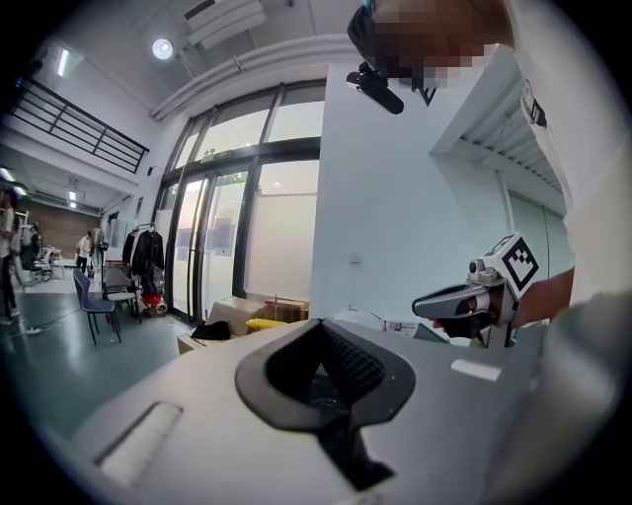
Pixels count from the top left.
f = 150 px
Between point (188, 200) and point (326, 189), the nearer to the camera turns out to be point (326, 189).
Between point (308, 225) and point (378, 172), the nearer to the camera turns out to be point (378, 172).
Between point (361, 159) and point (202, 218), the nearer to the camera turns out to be point (361, 159).
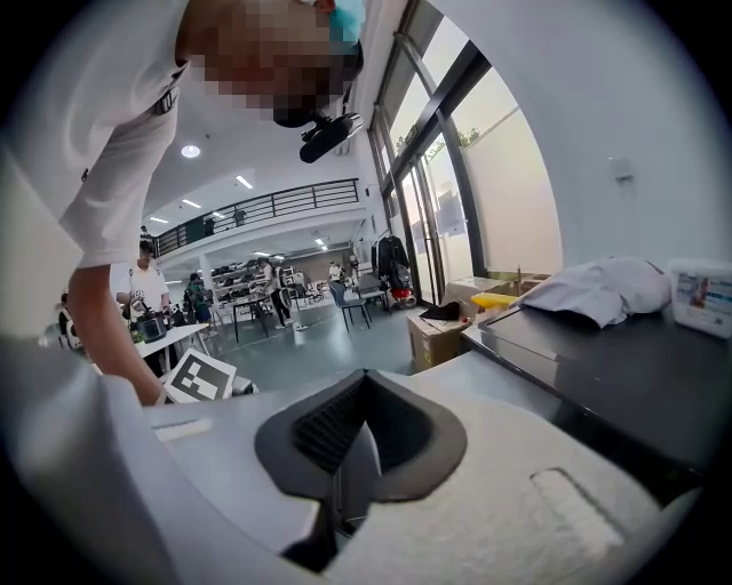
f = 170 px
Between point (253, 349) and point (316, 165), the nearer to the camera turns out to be point (253, 349).
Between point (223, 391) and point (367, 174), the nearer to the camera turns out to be point (223, 391).
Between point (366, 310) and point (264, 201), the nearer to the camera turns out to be point (366, 310).
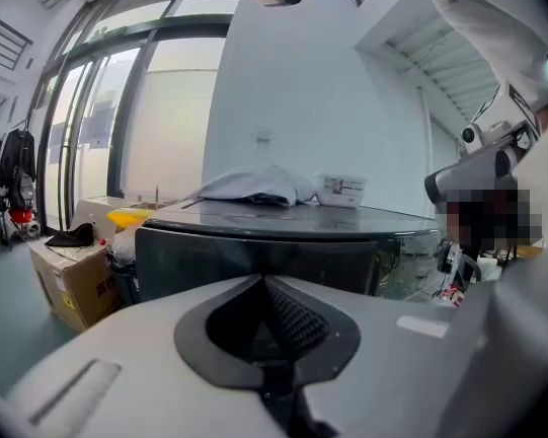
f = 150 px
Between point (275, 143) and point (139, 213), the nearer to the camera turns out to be point (139, 213).
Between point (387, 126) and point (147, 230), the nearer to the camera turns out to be point (147, 230).
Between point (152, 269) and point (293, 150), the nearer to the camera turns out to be point (152, 269).
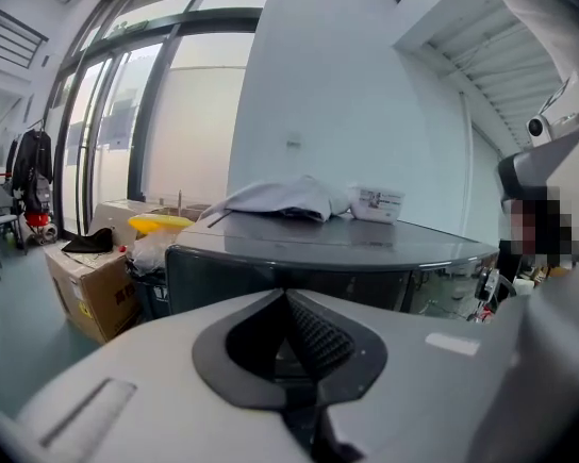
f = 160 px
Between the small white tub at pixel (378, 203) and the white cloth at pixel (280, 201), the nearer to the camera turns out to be the white cloth.
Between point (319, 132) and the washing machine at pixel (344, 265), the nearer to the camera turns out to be the washing machine at pixel (344, 265).
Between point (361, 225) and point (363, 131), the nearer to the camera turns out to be point (361, 225).
